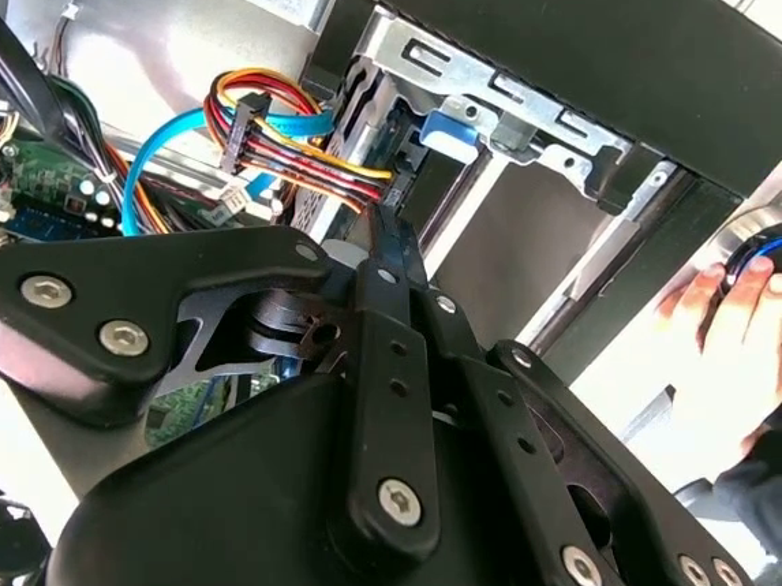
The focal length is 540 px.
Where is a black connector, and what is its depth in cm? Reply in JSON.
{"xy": [253, 107], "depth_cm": 15.4}
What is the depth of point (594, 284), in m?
0.17
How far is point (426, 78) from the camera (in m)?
0.14
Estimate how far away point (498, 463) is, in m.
0.08
